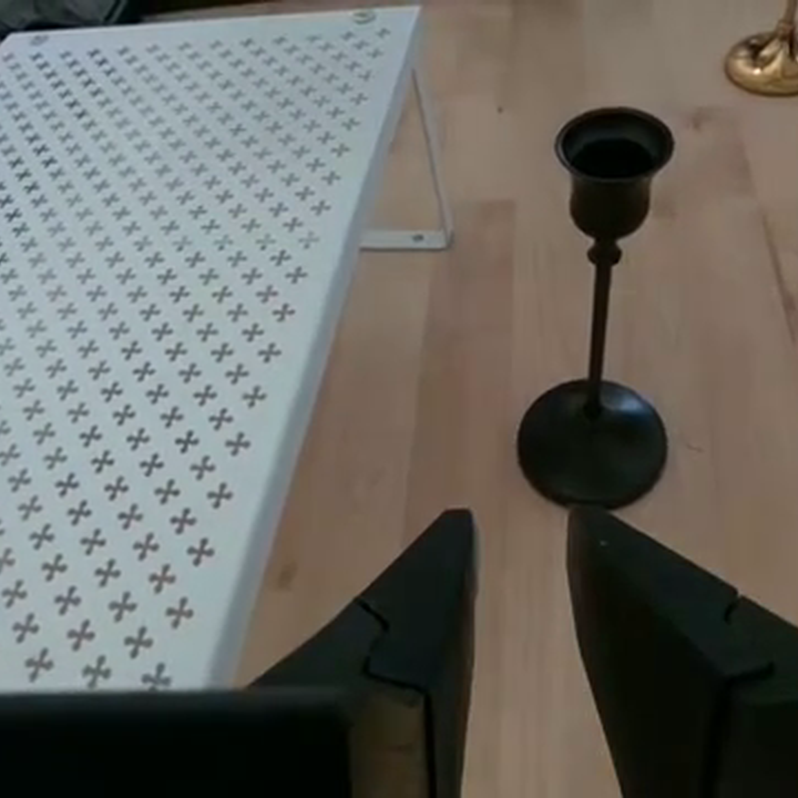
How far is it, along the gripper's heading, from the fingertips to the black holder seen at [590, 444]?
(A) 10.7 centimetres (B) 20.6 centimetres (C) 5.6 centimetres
B
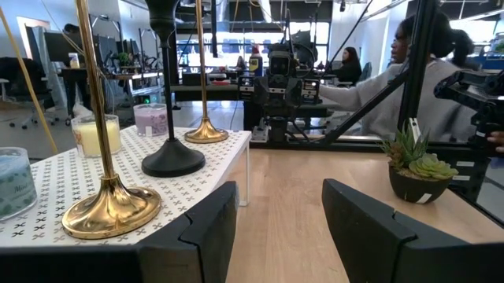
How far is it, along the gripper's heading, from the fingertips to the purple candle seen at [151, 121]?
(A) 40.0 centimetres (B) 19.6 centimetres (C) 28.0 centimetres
C
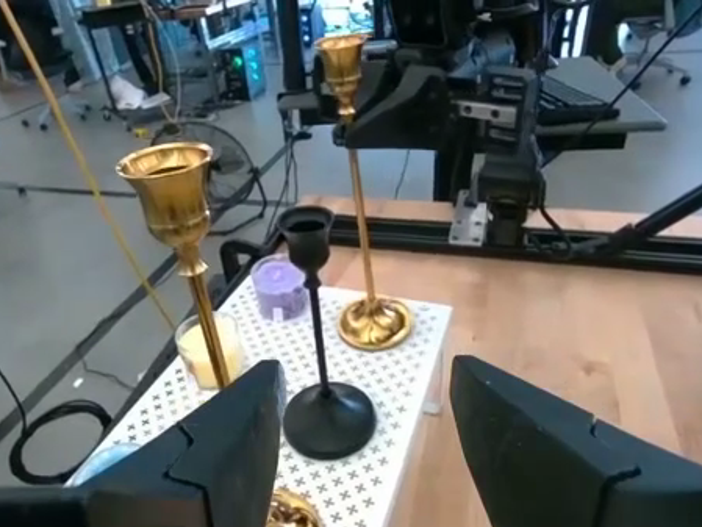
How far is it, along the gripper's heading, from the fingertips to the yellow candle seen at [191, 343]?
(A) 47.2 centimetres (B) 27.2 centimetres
B
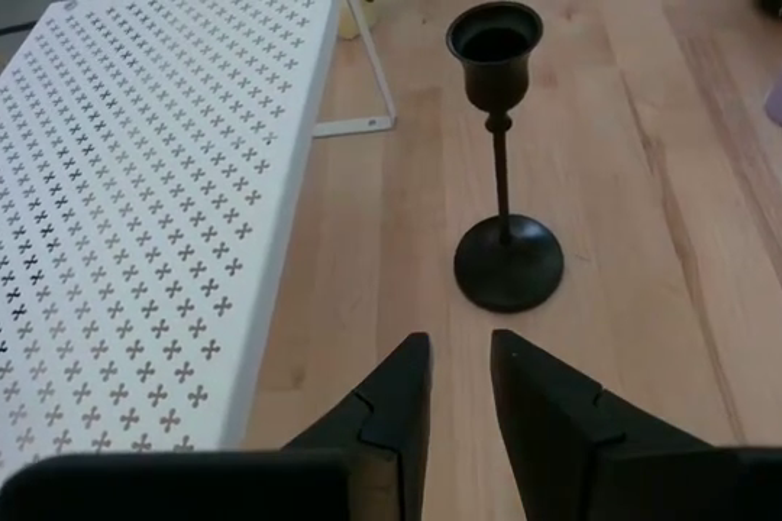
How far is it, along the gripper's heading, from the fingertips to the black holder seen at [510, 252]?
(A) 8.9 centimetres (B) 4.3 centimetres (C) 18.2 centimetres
C
